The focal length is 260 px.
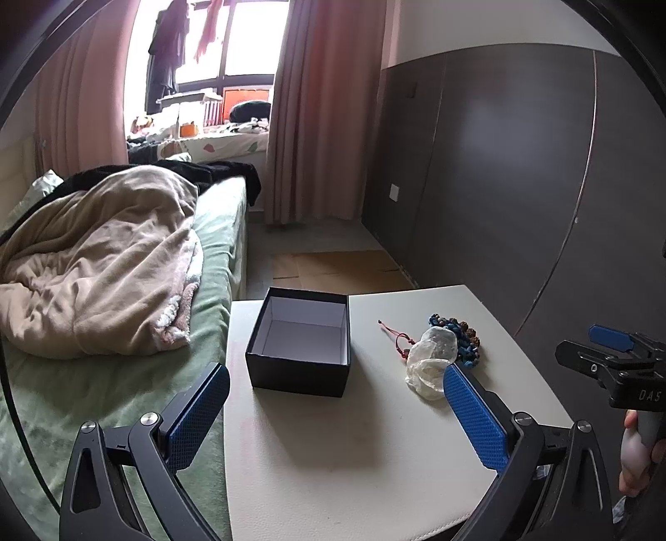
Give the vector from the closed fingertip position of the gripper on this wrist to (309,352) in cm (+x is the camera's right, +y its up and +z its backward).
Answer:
(-3.2, -4.5, -18.7)

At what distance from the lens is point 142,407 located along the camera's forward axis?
0.209m

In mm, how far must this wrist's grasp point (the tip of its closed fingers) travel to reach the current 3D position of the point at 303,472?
153

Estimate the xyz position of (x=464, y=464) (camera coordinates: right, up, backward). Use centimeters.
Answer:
(13.9, -18.7, -20.1)

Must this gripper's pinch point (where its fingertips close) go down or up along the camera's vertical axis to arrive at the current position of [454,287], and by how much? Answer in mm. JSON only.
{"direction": "up", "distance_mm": 38}

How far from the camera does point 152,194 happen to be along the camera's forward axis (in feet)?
1.505

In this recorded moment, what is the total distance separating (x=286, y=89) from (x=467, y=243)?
4.188ft

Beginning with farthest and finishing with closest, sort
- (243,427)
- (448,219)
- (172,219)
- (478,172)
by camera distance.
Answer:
(448,219) → (478,172) → (172,219) → (243,427)

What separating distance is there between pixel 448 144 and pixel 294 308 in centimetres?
99.3

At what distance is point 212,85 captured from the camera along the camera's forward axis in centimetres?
164.4

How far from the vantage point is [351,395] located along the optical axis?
10.81 inches

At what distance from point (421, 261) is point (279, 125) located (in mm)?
1113

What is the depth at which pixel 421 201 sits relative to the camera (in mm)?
1139

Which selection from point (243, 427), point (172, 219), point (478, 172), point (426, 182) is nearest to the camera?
point (243, 427)

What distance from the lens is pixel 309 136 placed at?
1361 millimetres

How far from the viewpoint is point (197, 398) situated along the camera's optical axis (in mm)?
77

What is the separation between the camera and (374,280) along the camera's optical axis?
4.218 feet

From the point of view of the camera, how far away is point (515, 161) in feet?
1.947

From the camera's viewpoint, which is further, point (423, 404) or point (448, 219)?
point (448, 219)

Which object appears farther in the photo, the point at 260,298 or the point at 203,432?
the point at 260,298

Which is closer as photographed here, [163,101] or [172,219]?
[172,219]

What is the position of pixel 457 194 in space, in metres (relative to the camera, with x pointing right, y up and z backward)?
(0.492, 0.383, -0.894)

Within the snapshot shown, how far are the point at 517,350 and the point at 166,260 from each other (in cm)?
63.2

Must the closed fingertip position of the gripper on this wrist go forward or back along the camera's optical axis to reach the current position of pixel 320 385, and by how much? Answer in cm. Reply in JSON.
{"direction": "forward", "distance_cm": 12.6}

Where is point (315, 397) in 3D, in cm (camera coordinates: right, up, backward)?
(-2.1, -12.0, -26.6)

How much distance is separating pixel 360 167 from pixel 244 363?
157.3 centimetres

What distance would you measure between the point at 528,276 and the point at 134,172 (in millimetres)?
1150
